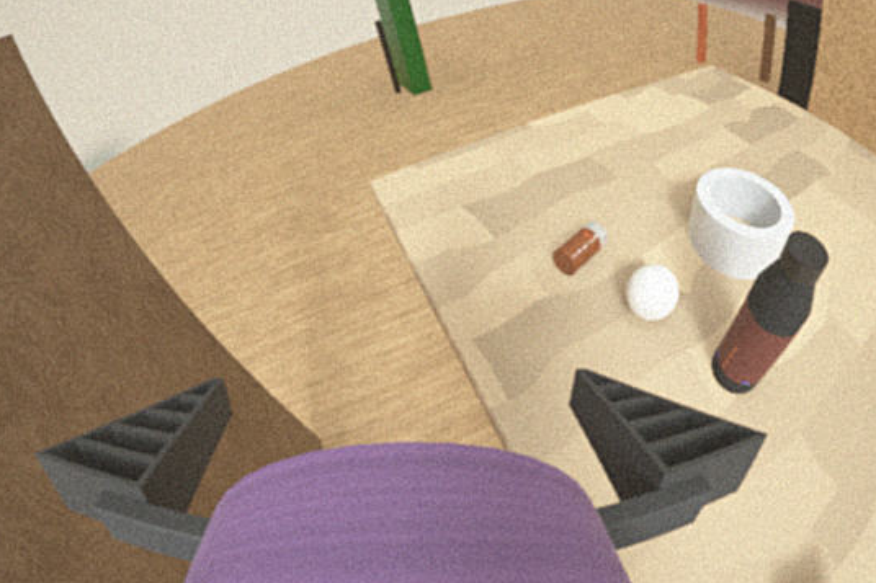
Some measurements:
Q1. Which way to the battery from the tool tip, left or right?
A1. right

Q2. what sideways move puts the gripper in line with the ball (centimetres)?
A2. right 18.3 centimetres

Q3. Give me the depth of the battery. Measure in centimetres.
A3. 31.2 centimetres

Q4. How far sideways must you move the gripper to be aligned with the roll of tape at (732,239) (centimetres)?
A4. right 27.6 centimetres

